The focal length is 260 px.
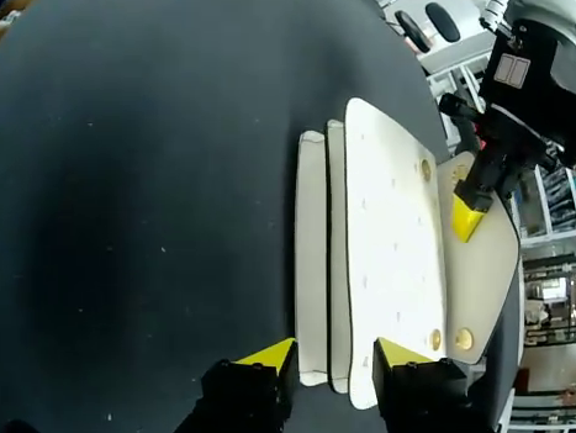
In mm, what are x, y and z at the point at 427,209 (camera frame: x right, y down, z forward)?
(115, -8, 196)

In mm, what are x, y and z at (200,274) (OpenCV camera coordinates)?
(-51, 32, 142)

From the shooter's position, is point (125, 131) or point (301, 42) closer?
point (125, 131)

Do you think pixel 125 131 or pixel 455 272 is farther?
pixel 455 272

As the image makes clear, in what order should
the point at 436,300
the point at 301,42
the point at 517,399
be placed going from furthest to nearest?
the point at 517,399 > the point at 301,42 > the point at 436,300

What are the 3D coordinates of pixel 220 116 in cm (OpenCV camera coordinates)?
(-5.0, -7.1, 17.2)

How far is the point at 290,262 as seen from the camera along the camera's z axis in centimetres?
18.0

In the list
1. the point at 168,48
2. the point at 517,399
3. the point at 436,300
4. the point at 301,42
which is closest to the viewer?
the point at 168,48

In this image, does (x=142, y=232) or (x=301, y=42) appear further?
(x=301, y=42)

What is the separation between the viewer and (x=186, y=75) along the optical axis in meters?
0.16

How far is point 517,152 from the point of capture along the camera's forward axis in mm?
134

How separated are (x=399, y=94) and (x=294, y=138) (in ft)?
0.91

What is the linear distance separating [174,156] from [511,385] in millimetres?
1605

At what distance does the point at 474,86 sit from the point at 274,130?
348.8 centimetres

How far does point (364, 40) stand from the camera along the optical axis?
355mm

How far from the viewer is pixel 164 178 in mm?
142

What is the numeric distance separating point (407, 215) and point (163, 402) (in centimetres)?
20.2

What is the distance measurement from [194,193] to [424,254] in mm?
170

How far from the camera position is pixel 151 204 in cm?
13.4

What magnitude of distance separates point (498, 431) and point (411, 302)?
1439 millimetres

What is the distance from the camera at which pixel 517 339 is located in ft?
2.94

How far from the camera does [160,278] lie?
12.8 centimetres

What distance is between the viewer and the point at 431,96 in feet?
1.64
